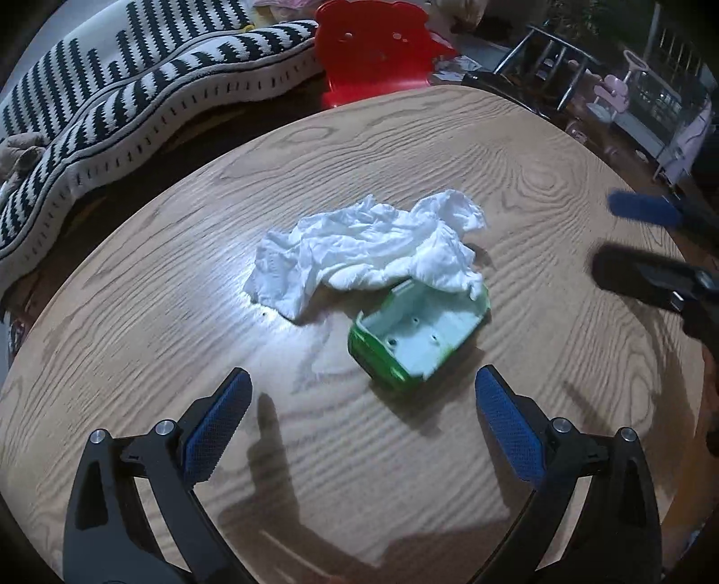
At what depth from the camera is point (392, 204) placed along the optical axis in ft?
0.581

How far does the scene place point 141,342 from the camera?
12.8 centimetres

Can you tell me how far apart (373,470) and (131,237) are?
23.7cm

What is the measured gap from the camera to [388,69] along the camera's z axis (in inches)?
23.38

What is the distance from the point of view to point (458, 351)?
0.430 feet

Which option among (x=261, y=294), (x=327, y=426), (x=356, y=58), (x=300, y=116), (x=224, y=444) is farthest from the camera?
(x=300, y=116)

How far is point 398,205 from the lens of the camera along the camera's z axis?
6.94 inches

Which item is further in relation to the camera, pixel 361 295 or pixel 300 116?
pixel 300 116

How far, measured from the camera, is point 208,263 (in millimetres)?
154

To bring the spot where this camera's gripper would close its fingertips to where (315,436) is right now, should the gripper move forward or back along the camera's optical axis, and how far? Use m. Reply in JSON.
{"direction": "back", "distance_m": 0.019}

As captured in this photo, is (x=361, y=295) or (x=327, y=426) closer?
(x=327, y=426)

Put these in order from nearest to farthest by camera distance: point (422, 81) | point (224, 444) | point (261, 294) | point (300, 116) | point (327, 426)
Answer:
point (224, 444)
point (327, 426)
point (261, 294)
point (422, 81)
point (300, 116)

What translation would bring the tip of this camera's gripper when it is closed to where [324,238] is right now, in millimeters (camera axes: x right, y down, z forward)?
(-18, -61, 1)

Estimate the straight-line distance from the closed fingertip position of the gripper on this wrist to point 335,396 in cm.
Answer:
2.0

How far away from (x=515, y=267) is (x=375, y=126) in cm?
18.0

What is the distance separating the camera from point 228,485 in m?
0.097

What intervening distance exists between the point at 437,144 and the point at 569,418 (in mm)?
235

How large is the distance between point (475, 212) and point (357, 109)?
19.3cm

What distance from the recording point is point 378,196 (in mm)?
180

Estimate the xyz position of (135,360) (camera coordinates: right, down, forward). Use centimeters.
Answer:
(-13.6, 4.1, 12.2)

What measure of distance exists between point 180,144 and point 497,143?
718mm

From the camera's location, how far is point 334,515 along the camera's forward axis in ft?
0.308

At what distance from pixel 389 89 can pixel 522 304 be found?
70.7cm

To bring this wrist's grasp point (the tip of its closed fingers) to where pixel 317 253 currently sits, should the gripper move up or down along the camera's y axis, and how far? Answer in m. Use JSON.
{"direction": "up", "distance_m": 0.053}

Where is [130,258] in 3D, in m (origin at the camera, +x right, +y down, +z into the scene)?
(-0.176, -0.025, 0.156)

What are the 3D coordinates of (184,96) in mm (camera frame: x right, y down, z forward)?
(-428, -474, 438)

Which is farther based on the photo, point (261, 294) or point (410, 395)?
point (261, 294)
